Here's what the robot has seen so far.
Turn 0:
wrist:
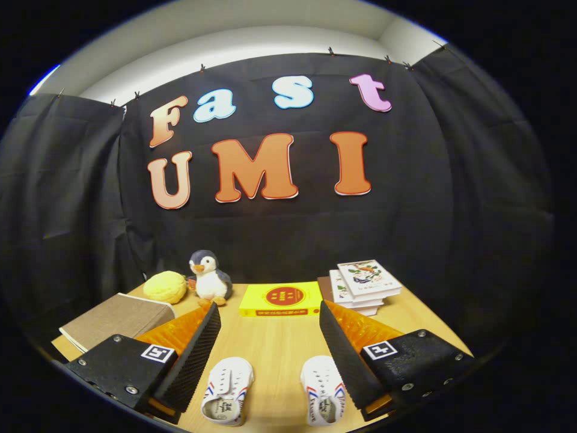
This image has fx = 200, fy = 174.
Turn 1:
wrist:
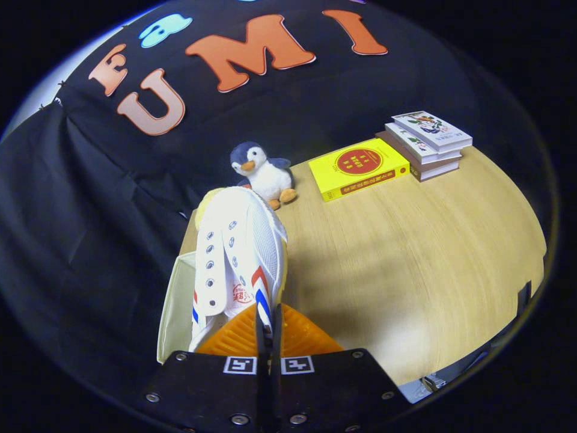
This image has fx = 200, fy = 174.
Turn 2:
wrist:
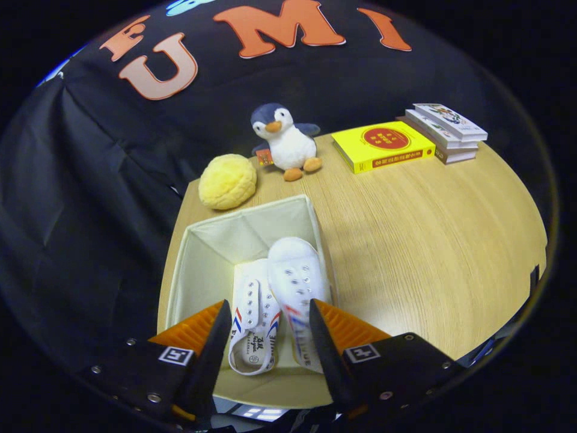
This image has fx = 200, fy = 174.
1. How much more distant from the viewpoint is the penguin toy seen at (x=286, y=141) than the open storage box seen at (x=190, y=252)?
191 millimetres
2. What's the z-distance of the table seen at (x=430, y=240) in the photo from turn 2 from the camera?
298 millimetres
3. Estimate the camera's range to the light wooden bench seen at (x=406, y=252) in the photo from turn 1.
334 millimetres
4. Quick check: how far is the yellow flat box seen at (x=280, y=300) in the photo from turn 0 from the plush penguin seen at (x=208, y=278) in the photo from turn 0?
261 millimetres
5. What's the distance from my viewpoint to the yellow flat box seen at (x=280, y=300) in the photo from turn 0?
554 millimetres
